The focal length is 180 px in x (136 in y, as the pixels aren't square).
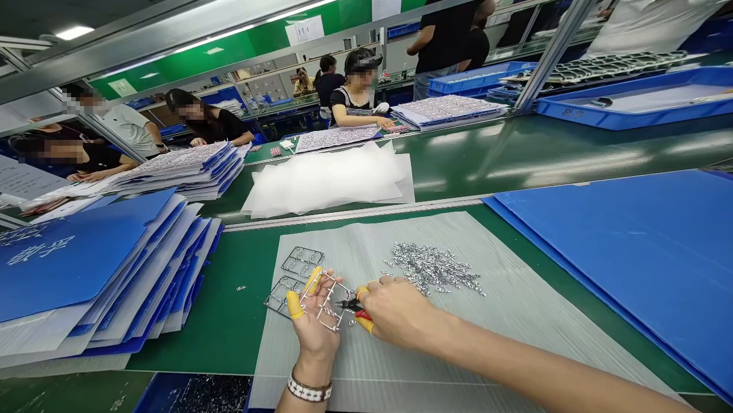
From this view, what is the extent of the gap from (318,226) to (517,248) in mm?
447

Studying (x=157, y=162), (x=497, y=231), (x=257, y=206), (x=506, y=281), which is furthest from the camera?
(x=157, y=162)

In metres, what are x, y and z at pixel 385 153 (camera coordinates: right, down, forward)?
(0.072, -0.304, 0.838)

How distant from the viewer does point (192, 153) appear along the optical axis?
0.75 meters

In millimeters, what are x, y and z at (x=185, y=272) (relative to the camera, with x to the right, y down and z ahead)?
(-440, 220, 358)

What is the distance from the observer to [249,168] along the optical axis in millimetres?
943

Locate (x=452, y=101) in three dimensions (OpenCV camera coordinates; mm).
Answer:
(470, -797, 1218)

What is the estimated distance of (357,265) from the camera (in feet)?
1.43

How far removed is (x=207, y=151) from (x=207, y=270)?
0.79 meters

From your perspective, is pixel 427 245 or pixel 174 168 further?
pixel 174 168

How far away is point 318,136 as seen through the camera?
1152 mm

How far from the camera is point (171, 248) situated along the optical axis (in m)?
0.33

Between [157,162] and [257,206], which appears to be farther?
[157,162]

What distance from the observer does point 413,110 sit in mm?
1206

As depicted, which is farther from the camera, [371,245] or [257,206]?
[257,206]

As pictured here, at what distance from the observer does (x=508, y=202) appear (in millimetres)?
586

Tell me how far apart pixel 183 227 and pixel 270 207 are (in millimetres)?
268

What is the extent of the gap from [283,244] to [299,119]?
170.80 inches

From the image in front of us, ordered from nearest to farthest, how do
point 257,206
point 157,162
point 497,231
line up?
point 497,231, point 257,206, point 157,162

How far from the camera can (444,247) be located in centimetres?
48.3

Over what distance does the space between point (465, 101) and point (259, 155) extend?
1.27m

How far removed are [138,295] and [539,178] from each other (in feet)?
5.40

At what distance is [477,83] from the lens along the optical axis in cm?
137.5
